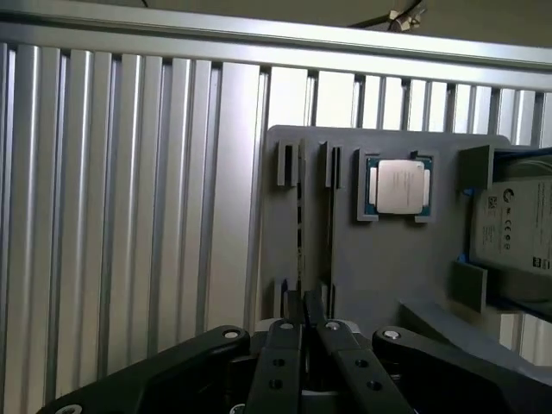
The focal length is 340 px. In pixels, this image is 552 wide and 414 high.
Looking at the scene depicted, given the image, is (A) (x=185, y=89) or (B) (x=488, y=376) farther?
(A) (x=185, y=89)

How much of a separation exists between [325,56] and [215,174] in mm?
137

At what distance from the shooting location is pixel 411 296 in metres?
0.284

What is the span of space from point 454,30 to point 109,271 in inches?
43.67

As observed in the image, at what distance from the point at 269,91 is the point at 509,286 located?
23.3 centimetres

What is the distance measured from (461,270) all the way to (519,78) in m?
0.180

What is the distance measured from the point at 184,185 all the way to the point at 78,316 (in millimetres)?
140

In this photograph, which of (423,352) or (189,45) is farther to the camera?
(189,45)

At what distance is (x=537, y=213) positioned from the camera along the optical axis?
0.214 metres

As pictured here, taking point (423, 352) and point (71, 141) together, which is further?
point (71, 141)

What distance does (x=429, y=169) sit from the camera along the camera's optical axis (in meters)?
0.272

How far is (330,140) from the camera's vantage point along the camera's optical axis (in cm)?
27.8

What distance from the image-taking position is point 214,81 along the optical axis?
0.284 meters

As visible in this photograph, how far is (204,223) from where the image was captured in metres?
0.285

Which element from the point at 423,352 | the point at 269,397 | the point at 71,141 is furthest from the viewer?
the point at 71,141

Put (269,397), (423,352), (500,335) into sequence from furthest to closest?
(500,335), (423,352), (269,397)

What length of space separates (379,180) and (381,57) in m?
0.111

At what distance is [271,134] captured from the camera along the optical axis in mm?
279

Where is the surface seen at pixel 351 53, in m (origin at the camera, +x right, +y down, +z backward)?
(0.065, -0.135, -0.288)

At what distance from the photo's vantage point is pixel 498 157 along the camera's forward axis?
25.1cm

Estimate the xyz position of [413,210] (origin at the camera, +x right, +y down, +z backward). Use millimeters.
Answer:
(109, -1, -268)

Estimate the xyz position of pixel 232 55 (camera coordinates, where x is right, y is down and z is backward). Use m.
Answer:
(-0.036, -0.130, -0.282)

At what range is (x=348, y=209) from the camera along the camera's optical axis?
279 mm
